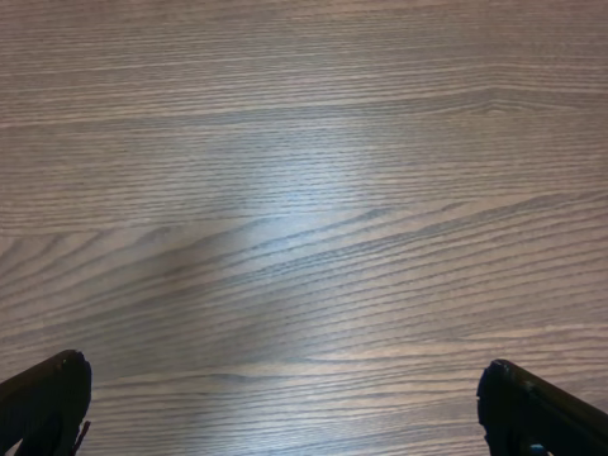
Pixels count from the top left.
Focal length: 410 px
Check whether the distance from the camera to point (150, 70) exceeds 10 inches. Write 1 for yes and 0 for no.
1
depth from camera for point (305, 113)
About 14.0 inches.
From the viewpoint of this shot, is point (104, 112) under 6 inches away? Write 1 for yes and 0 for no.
0
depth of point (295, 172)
About 13.9 inches.
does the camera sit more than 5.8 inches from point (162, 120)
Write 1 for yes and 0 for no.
1
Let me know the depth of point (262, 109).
About 13.8 inches.
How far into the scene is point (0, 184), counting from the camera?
About 12.4 inches.
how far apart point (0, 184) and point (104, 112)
About 3.9 inches.
